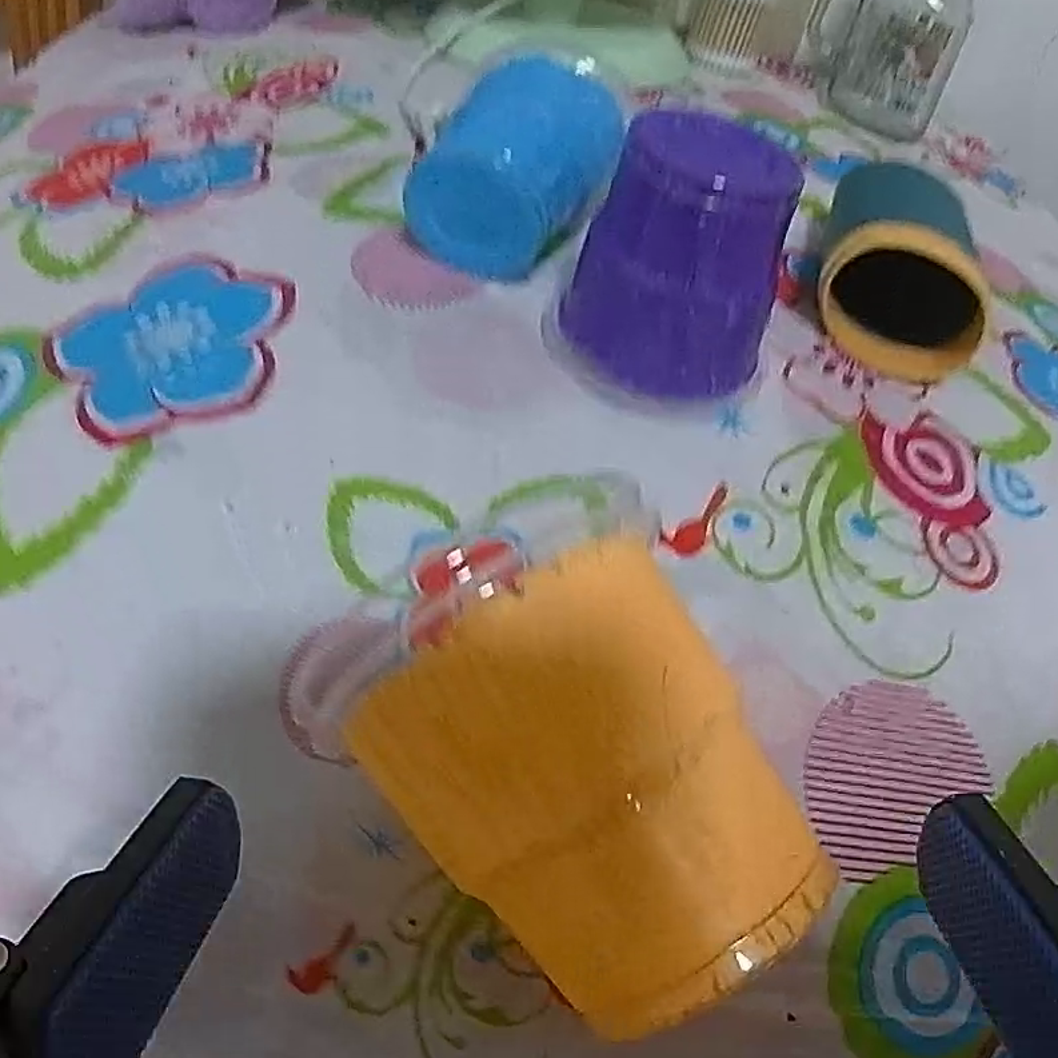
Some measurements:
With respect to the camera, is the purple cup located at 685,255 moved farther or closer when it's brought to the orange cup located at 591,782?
Closer
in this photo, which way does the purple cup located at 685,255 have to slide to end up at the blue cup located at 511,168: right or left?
Left
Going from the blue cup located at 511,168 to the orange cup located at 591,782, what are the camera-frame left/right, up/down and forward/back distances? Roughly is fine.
Right: 22 mm; down: 158 mm; back: 131 mm
